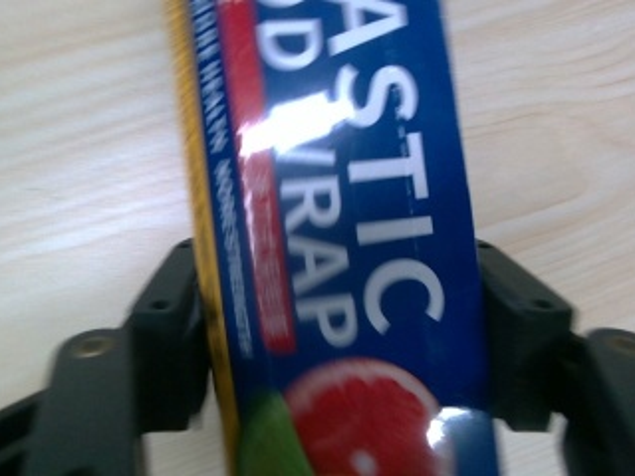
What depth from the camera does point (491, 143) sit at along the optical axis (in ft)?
0.450

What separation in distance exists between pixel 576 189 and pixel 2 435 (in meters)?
0.158

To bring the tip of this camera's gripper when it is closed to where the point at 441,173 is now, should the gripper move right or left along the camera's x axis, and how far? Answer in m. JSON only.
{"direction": "right", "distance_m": 0.020}

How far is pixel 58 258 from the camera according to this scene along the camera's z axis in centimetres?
11.8

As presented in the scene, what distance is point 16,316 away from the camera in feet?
0.382

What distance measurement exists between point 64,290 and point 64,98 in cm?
5.5

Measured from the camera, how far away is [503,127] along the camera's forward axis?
13.8 centimetres

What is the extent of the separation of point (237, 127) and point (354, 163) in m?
0.021

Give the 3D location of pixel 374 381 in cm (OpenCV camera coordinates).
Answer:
(0.9, 2.4, 7.3)

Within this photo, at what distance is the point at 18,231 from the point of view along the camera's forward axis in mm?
117

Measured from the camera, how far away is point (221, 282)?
75 mm

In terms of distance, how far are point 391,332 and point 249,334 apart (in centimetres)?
2.4

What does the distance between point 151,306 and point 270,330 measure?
2.1cm

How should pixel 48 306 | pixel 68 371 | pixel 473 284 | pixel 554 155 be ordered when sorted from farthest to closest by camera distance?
pixel 554 155, pixel 48 306, pixel 473 284, pixel 68 371

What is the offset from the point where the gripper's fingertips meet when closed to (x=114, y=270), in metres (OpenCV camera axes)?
(-0.060, 0.002, 0.007)

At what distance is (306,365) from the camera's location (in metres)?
0.071

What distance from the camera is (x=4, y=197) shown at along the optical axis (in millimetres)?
116

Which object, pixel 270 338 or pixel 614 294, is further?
pixel 614 294

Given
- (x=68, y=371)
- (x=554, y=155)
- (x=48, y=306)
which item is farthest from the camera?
(x=554, y=155)

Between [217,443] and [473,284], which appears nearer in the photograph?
[473,284]

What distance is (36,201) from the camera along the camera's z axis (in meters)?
0.117

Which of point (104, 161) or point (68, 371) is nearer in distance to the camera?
point (68, 371)

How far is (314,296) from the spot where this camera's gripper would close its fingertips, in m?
0.042

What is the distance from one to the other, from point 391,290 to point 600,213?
104 millimetres

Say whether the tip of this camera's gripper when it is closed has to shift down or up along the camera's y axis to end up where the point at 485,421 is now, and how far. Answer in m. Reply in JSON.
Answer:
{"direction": "down", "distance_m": 0.024}

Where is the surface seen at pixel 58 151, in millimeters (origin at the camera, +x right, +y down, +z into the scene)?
(-74, -25, 118)

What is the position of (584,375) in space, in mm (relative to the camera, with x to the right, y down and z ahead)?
(40, 21, 66)
